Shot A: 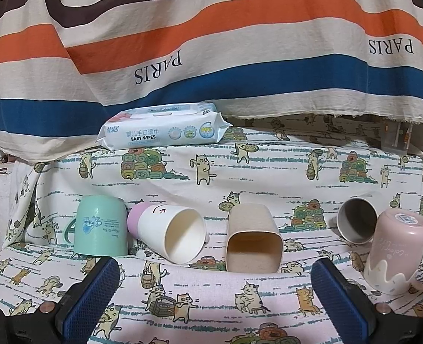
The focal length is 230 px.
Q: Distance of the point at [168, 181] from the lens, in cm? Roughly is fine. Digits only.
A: 36
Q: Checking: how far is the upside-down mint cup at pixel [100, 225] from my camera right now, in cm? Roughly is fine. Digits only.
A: 29
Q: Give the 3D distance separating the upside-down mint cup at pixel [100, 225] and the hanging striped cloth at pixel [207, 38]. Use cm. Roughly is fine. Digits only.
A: 37
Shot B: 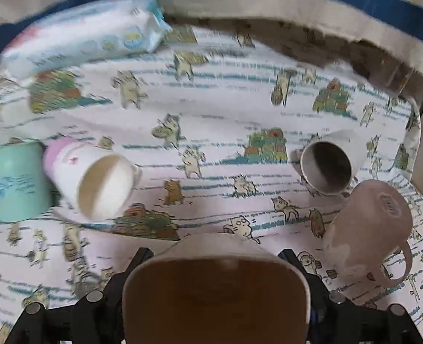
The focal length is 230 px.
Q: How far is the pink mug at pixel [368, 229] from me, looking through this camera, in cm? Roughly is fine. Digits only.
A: 17
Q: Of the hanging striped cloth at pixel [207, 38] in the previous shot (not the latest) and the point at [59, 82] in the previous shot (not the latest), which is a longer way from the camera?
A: hanging striped cloth at pixel [207, 38] in the previous shot (not the latest)
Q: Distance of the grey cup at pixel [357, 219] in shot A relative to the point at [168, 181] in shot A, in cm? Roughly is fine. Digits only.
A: 36
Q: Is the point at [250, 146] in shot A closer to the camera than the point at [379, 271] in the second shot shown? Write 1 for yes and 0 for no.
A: 0
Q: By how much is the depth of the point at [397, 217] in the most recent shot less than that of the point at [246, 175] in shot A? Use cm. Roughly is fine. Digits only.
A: 20
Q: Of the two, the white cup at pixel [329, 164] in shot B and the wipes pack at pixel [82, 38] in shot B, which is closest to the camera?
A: wipes pack
